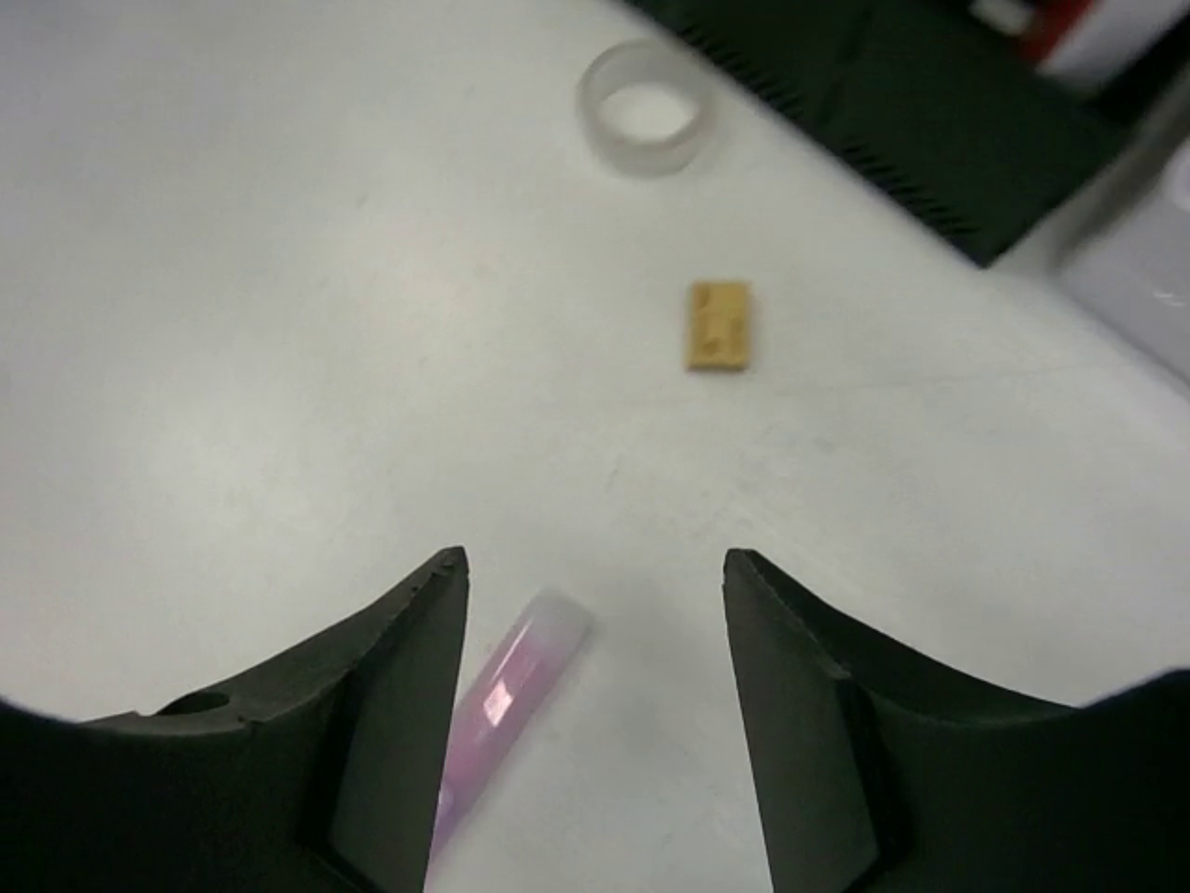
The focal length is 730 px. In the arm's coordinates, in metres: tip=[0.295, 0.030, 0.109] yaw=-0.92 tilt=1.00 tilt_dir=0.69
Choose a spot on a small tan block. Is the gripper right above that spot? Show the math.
Small tan block: at (720, 306)
Where the gripper would land: (617, 566)
Error right in the picture: about 0.040 m
Error up in the picture: about 0.095 m
Picture right, in the arm's axes = (cos(yaw), sin(yaw)) = (cos(-0.92), sin(-0.92)) = (0.606, -0.796)
Picture up, in the arm's axes = (-sin(yaw), cos(yaw)) = (0.796, 0.606)
Move = error right * picture right + error up * picture up = 0.040 * (0.606, -0.796) + 0.095 * (0.796, 0.606) = (0.100, 0.026) m
Target = tip + move = (0.295, 0.030) + (0.100, 0.026) = (0.395, 0.056) m
Length of the move = sqrt(0.100^2 + 0.026^2) = 0.103 m
Lined up (within 0.02 m)? 0.103 >= 0.02, so no
